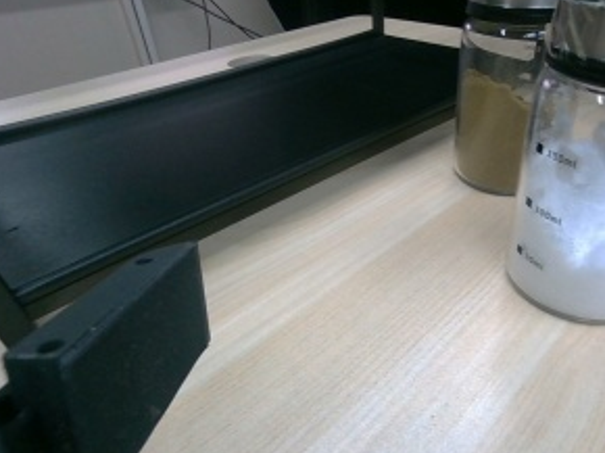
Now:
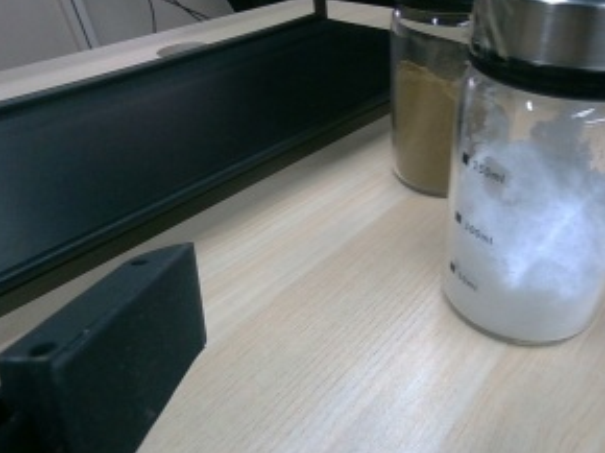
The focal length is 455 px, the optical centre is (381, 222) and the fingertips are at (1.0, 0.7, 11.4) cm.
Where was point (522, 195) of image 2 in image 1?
[589, 184]
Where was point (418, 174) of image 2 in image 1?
[479, 173]
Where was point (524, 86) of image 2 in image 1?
[598, 82]
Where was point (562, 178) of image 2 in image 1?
out of view
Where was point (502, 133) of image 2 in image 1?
[566, 132]
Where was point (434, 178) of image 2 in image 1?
[496, 176]
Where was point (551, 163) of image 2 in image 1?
out of view
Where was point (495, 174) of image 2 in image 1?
[568, 160]
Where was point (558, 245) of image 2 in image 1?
out of view
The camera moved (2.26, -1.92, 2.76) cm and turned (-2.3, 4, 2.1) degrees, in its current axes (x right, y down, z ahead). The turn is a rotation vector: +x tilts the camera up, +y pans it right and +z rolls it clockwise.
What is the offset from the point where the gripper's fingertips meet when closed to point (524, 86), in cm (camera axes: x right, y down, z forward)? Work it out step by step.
In image 1: (598, 82)
Lens distortion: small
Without the rotation = (598, 82) rotated by (2.3, -4, -2.1) degrees = (557, 59)
Disparity in x = 557 - 524 = 33 px
Pixels from centre = 557 - 381 = 176 px
Depth = (focal length × move right - pixels from centre × move ahead) / disparity = (455 × 2.26 - 176 × 2.76) / 33 = (1028.3 - 485.76) / 33 = 542.54 / 33 = 16.4 cm
Right of the camera = (x - centre x) × depth / focal length = (524 - 381) × 16.4 / 455 = 5.2 cm
Down from the camera = (y - centre y) × depth / focal length = (86 - 222) × 16.4 / 455 = -4.9 cm
Offset = (right, down, depth) - fingertips = (5.2, -4.9, 16.4) - (1.0, 0.7, 11.4) = (4.2, -5.6, 5.0) cm
If I closed now, would that point be between the fingertips? no
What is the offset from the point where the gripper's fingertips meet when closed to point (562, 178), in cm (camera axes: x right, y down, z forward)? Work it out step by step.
In image 1: out of view, so can't triangulate
Depth by eye ≈ 16.6 cm
Right of the camera = (x - centre x) × depth / focal length = (562 - 381) × 16.6 / 455 = 6.6 cm
Down from the camera = (y - centre y) × depth / focal length = (178 - 222) × 16.6 / 455 = -1.6 cm
Offset = (right, down, depth) - fingertips = (6.6, -1.6, 16.6) - (1.0, 0.7, 11.4) = (5.6, -2.3, 5.2) cm
If I closed now, would that point be between the fingertips? no
